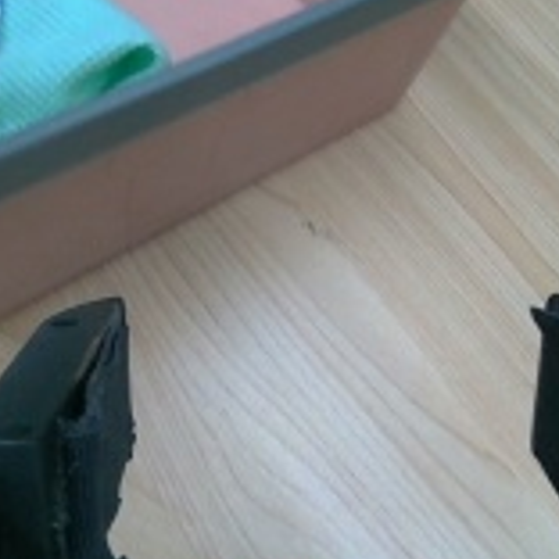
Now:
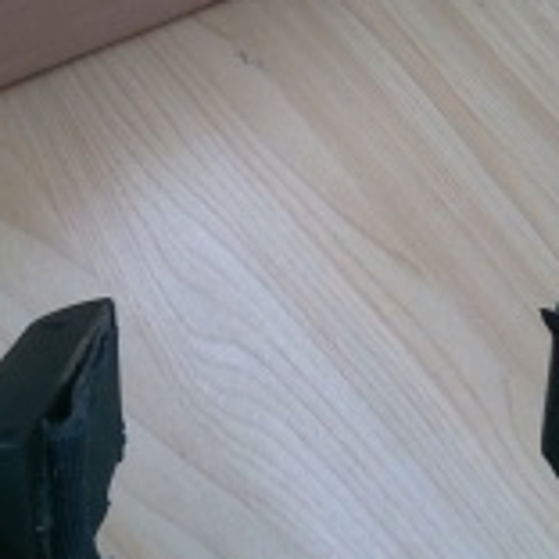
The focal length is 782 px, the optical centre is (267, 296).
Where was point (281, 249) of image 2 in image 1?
[359, 454]
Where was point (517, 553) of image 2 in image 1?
out of view
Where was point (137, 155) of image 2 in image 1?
[202, 353]
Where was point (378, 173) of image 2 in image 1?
[459, 354]
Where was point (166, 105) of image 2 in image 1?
[231, 290]
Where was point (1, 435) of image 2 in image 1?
on the gripper
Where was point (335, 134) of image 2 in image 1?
[411, 310]
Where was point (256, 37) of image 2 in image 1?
[323, 202]
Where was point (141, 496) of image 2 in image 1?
out of view
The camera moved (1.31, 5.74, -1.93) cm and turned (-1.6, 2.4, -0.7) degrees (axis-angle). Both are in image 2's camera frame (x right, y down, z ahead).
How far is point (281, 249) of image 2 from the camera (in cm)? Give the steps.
Same point in image 1: (359, 454)
Lens distortion: small
Without the rotation = (359, 454) rotated by (1.6, -2.4, 0.7) degrees = (324, 432)
Disparity in y = 432 - 249 = 183 px
Pixels from centre = 432 - 296 = 136 px
Depth = (focal length * move down - pixels from centre * move ahead) / disparity = (782 * 5.74 - 136 * (-1.93)) / 183 = (4488.68 - (-262.48)) / 183 = 4751.16 / 183 = 26.0 cm
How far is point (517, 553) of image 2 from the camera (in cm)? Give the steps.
Same point in image 1: out of view, so can't triangulate
Estimated depth ~ 23.5 cm
